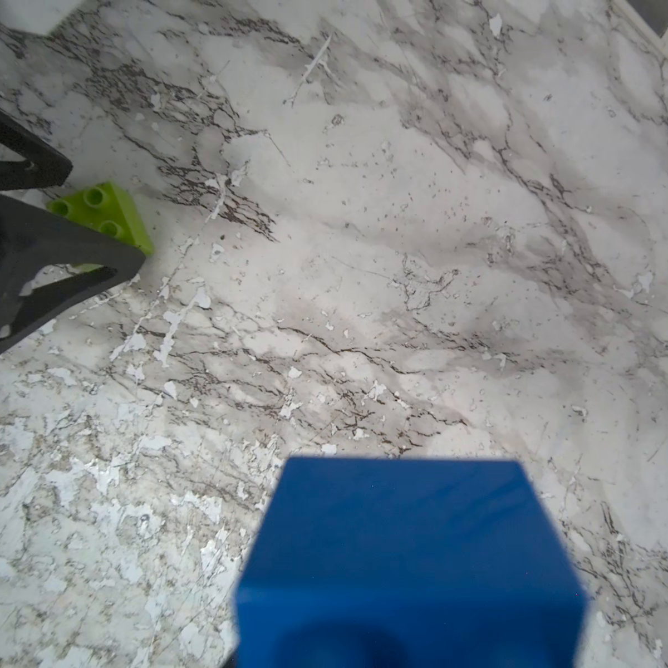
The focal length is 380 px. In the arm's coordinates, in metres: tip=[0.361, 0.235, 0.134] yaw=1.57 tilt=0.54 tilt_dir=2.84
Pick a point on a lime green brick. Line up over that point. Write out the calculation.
Lime green brick: pixel (101, 207)
Spot straight below the gripper: (349, 437)
Offset right in the picture ≈ -0.122 m
Offset up in the picture ≈ 0.110 m
Picture right, in the arm's axes = (cos(yaw), sin(yaw)) = (cos(1.57), sin(1.57)) = (0.001, 1.000)
Picture up, in the arm's axes = (-sin(yaw), cos(yaw)) = (-1.000, 0.001)
Move = offset right * picture right + offset up * picture up = -0.122 * (0.001, 1.000) + 0.110 * (-1.000, 0.001) = (-0.110, -0.122) m
New position = tip + move = (0.361, 0.235) + (-0.110, -0.122) = (0.251, 0.113) m
Distance to move = sqrt((-0.110)^2 + (-0.122)^2) = 0.164 m
Lined up before moving (within 0.02 m)? 0.164 >= 0.02, so no
